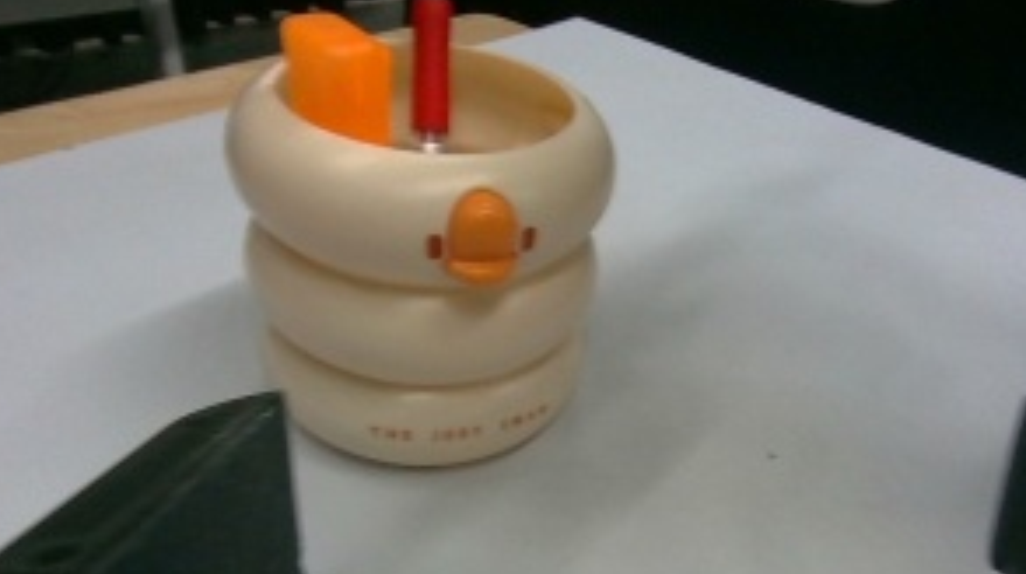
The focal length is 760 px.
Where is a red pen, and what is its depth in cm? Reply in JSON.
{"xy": [435, 61], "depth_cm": 22.1}
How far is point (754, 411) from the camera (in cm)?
27.7
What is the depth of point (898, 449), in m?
0.273
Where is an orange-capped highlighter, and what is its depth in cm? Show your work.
Location: (341, 57)
Edge pixels: (285, 78), (390, 78)
Apparent size = 390 - 285 = 105 px
Real size ≈ 2.5 cm
Distance from the camera = focal length · real size / apparent size = 760 · 2.5 / 105 = 18.1 cm
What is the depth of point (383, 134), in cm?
18.8
